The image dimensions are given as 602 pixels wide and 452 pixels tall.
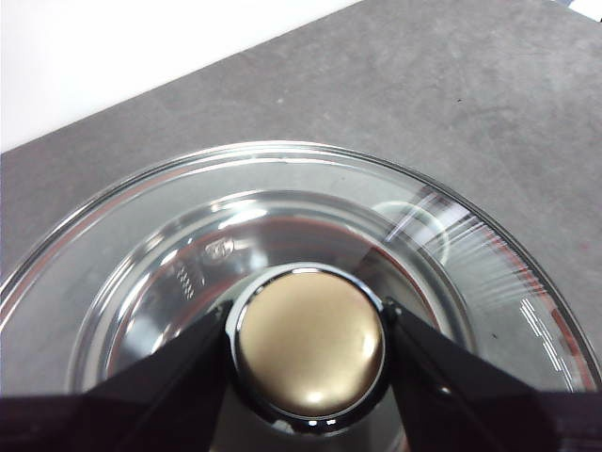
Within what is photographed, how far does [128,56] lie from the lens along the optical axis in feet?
1.895

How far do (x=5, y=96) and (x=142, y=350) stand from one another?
0.485m

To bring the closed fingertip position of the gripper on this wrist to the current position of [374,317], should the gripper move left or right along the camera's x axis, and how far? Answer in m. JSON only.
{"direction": "right", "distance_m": 0.017}

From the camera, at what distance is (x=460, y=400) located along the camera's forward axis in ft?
0.252

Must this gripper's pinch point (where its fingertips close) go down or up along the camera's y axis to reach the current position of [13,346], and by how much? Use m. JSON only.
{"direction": "down", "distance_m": 0.019}

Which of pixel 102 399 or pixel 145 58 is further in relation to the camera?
pixel 145 58

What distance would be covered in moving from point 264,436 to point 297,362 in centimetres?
2.8

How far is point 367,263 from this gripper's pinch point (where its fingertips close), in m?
0.068

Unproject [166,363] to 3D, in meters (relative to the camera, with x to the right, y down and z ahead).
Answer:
(-0.030, 0.029, 0.090)

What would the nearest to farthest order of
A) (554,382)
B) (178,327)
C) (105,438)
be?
(105,438)
(554,382)
(178,327)

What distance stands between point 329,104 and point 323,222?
17.32 inches

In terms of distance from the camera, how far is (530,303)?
0.174 m

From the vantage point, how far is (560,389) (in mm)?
158

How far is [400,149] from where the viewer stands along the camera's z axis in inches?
21.85

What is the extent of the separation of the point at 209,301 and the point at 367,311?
0.099m

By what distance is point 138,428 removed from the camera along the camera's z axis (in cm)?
6.9

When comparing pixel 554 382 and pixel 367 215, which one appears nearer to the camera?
pixel 554 382

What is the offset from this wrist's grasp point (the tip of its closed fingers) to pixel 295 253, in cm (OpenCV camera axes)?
(-0.6, -1.4, 6.4)

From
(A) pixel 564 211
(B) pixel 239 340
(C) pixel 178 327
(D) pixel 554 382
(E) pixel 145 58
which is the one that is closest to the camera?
(B) pixel 239 340

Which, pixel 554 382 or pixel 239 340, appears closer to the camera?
pixel 239 340

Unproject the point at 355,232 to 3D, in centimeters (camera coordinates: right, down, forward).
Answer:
(2.2, 0.3, 19.9)

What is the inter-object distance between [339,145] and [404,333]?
473 mm

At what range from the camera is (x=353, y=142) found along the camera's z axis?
0.561m

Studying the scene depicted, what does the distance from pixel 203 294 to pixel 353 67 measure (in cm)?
55.7

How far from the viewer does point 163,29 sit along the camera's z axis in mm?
586

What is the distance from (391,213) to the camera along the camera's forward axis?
0.656 feet

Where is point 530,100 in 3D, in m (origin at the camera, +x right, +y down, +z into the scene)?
(0.319, -0.181, 0.614)
